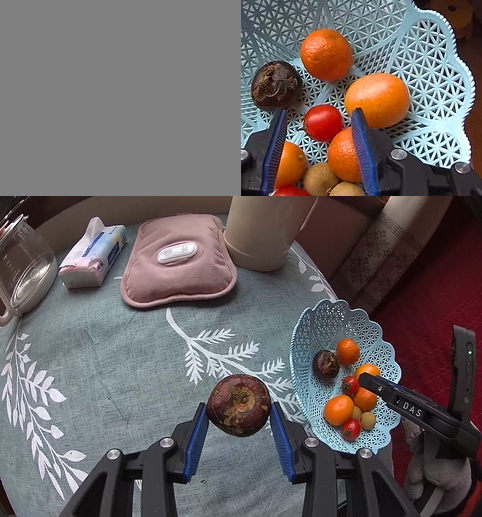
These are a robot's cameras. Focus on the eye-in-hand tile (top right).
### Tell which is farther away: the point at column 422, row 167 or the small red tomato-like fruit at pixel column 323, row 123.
It would be the small red tomato-like fruit at pixel column 323, row 123.

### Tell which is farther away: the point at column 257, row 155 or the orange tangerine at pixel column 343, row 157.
It would be the orange tangerine at pixel column 343, row 157.

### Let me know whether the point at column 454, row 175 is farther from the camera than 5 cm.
Yes.

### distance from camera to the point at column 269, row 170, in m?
It's 0.08 m away.

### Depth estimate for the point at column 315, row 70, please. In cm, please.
About 15 cm.

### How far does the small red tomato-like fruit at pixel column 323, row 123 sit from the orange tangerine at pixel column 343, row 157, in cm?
My estimate is 3 cm.

